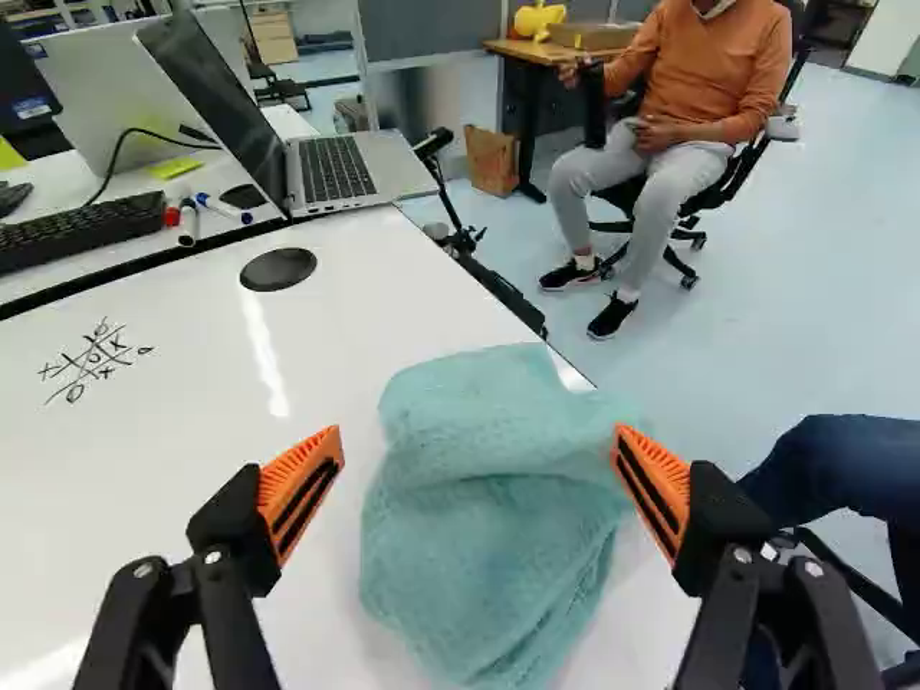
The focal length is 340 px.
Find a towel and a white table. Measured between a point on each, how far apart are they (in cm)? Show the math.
Towel: at (483, 532), depth ≈ 17.9 cm
White table: at (131, 489), depth ≈ 24.1 cm
Offset in the image plane ≈ 25.1 cm
Depth offset = 24.1 − 17.9 = 6.2 cm
Total distance = √(offset in the image plane² + depth offset²) = √(25.1² + 6.2²) = 25.9 cm
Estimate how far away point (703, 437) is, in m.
1.120
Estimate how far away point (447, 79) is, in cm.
199.7
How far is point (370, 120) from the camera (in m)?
1.932
